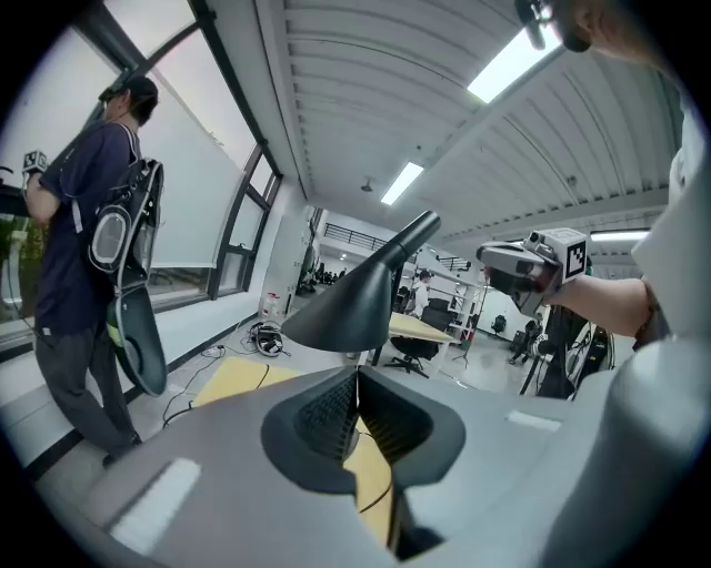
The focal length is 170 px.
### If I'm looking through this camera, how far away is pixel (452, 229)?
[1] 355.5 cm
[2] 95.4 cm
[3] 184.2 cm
1

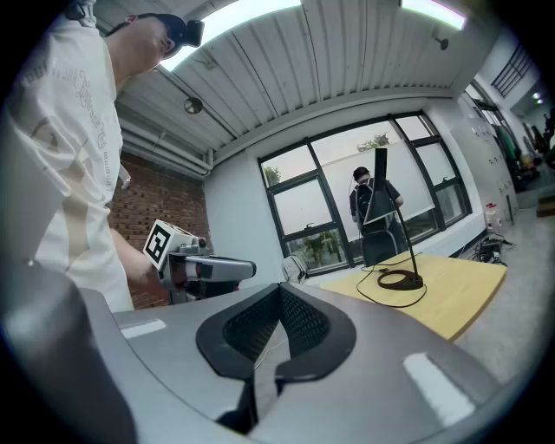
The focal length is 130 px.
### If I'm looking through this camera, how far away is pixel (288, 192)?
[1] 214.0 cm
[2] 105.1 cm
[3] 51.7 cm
1

